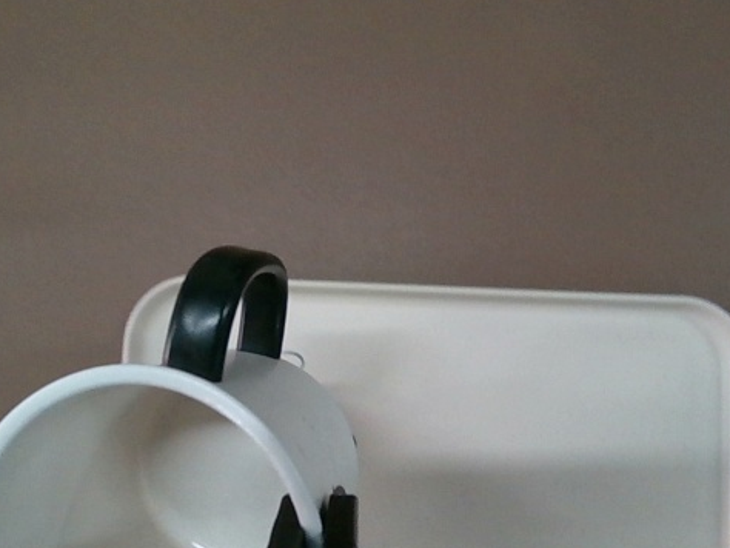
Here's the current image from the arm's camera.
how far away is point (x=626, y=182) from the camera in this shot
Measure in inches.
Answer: 12.0 in.
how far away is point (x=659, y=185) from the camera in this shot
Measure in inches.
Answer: 12.0 in.
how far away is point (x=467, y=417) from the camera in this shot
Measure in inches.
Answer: 11.5 in.
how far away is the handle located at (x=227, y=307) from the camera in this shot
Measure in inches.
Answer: 6.0 in.
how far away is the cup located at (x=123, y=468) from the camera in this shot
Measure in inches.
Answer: 7.6 in.
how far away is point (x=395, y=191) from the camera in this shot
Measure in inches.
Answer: 12.2 in.
